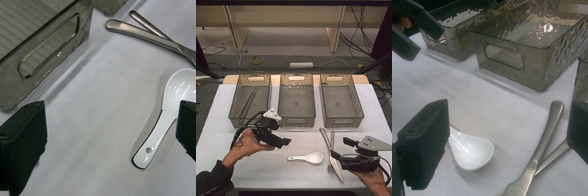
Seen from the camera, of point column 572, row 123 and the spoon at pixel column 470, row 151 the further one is the spoon at pixel column 470, row 151.
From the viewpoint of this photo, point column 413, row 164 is 6.8 cm away.
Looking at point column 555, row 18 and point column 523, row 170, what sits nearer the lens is point column 523, row 170.
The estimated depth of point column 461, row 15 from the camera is 51.3 cm.
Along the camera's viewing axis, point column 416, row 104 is 30.3 cm out.
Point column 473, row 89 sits 31.1 cm from the camera.
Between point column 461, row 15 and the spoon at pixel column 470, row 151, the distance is 42.8 cm.
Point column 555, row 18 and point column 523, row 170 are 40.9 cm apart.
